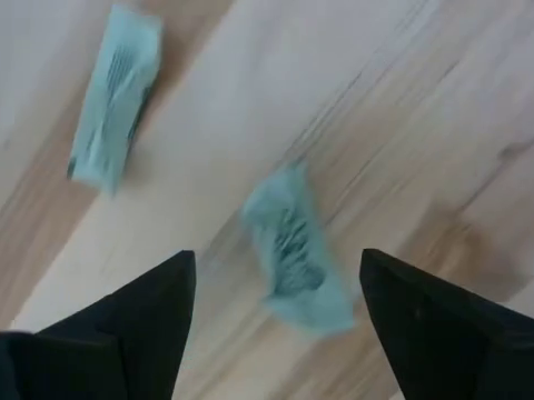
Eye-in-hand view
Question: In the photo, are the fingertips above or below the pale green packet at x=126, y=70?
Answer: below

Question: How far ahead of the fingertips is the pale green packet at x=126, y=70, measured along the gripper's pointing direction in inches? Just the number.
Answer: 1.3

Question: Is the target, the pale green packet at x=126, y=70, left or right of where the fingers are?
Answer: left

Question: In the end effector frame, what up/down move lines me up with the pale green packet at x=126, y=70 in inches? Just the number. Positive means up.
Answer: 2.2

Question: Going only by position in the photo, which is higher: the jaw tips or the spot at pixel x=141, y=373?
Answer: the jaw tips

